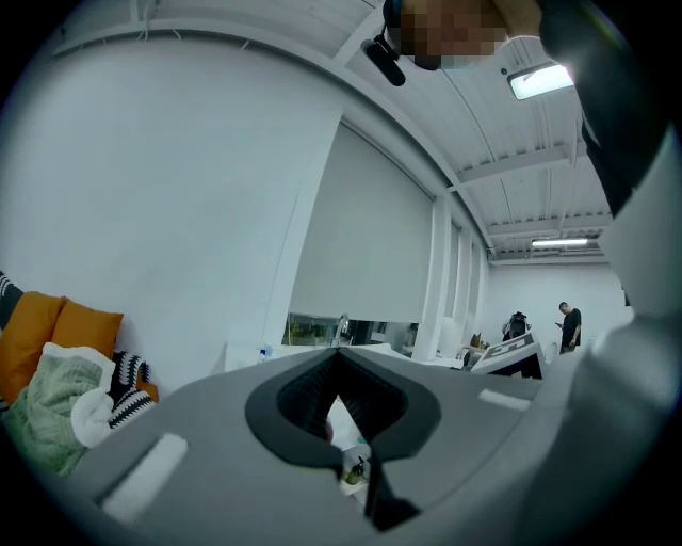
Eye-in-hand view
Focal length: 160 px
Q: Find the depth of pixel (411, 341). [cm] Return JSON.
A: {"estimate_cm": 195.7}
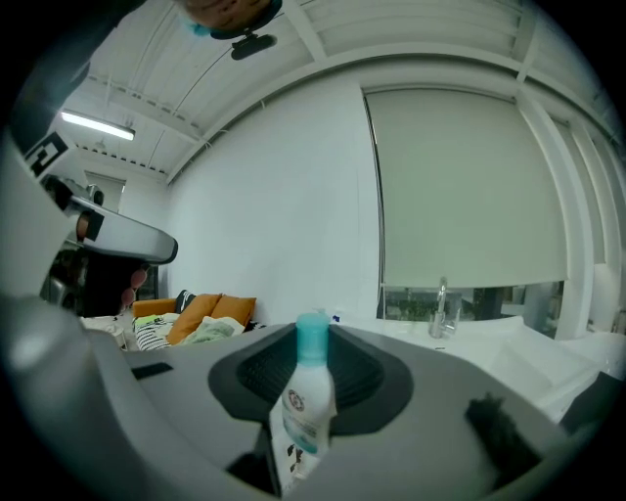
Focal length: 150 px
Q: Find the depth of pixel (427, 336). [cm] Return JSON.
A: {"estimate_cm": 46.5}
